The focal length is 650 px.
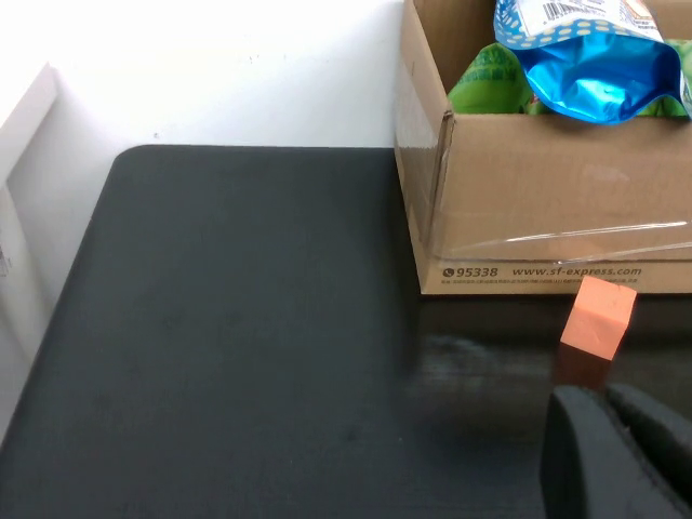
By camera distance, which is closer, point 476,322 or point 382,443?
point 382,443

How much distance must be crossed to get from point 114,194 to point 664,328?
0.47 m

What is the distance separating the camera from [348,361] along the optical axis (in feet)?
1.48

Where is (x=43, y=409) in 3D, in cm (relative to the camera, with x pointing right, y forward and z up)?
(-18.8, 41.5, -8.9)

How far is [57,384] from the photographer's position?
0.43m

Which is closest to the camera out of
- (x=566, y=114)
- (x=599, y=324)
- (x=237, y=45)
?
(x=566, y=114)

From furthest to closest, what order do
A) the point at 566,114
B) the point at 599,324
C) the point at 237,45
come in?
the point at 237,45 > the point at 599,324 > the point at 566,114

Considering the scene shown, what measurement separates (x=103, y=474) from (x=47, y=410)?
6.6 centimetres

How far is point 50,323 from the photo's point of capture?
474 millimetres

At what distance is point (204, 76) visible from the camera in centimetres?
62.5

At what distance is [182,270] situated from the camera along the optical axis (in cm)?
52.1

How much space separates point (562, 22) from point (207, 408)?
1.031 ft

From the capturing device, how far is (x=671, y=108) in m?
0.41

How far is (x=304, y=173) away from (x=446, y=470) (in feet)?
1.12

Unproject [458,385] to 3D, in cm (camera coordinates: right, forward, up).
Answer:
(7.8, 43.8, -7.8)

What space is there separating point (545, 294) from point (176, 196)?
0.34 m

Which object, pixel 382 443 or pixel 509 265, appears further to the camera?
pixel 509 265

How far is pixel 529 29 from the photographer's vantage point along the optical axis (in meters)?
0.38

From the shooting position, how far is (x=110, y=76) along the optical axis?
24.46 inches

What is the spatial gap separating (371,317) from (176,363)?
0.469ft

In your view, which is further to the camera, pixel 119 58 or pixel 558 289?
pixel 119 58

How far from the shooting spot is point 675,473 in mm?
88

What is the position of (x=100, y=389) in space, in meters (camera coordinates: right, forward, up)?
(-0.157, 0.427, -0.079)
